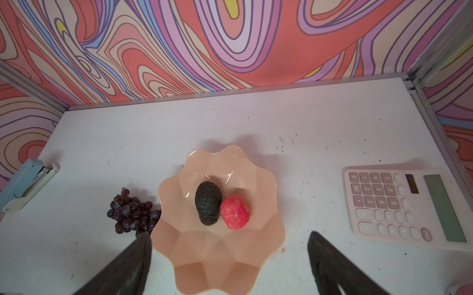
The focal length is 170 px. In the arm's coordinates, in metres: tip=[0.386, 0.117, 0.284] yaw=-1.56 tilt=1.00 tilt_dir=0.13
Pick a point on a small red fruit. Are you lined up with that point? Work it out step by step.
Small red fruit: pixel (234, 208)
Where the gripper would land if lowered straight down: (254, 247)
Error right in the picture ≈ -0.034 m
Error up in the picture ≈ 0.060 m
Picture right, in the arm's axes = (cos(yaw), sin(yaw)) = (cos(-1.56), sin(-1.56)) = (0.011, -1.000)
Picture up, in the arm's axes = (-sin(yaw), cos(yaw)) = (1.000, 0.011)
Move = error right × picture right + error up × picture up = -0.034 × (0.011, -1.000) + 0.060 × (1.000, 0.011) = (0.060, 0.035) m
Target = tip + move = (0.386, 0.117) + (0.060, 0.035) = (0.446, 0.152) m
Distance to move = √(0.060² + 0.035²) = 0.069 m
Lined up (within 0.02 m)? 0.069 ≥ 0.02, so no
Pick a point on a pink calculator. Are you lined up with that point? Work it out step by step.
Pink calculator: pixel (408, 206)
Where the gripper would land if lowered straight down: (254, 247)
Error right in the picture ≈ 0.280 m
Error up in the picture ≈ 0.063 m
Picture right, in the arm's axes = (cos(yaw), sin(yaw)) = (cos(-1.56), sin(-1.56)) = (0.011, -1.000)
Picture up, in the arm's axes = (-sin(yaw), cos(yaw)) = (1.000, 0.011)
Move = error right × picture right + error up × picture up = 0.280 × (0.011, -1.000) + 0.063 × (1.000, 0.011) = (0.066, -0.279) m
Target = tip + move = (0.386, 0.117) + (0.066, -0.279) = (0.452, -0.162) m
Distance to move = √(0.066² + (-0.279)²) = 0.287 m
Lined up (within 0.02 m)? 0.287 ≥ 0.02, so no
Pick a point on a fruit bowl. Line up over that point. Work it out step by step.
Fruit bowl: pixel (217, 257)
Where the gripper would land if lowered straight down: (254, 247)
Error right in the picture ≈ -0.073 m
Error up in the picture ≈ -0.016 m
Picture right, in the arm's axes = (cos(yaw), sin(yaw)) = (cos(-1.56), sin(-1.56)) = (0.011, -1.000)
Picture up, in the arm's axes = (-sin(yaw), cos(yaw)) = (1.000, 0.011)
Move = error right × picture right + error up × picture up = -0.073 × (0.011, -1.000) + (-0.016) × (1.000, 0.011) = (-0.017, 0.073) m
Target = tip + move = (0.386, 0.117) + (-0.017, 0.073) = (0.369, 0.190) m
Distance to move = √((-0.017)² + 0.073²) = 0.075 m
Lined up already (within 0.02 m)? 0.075 ≥ 0.02, so no
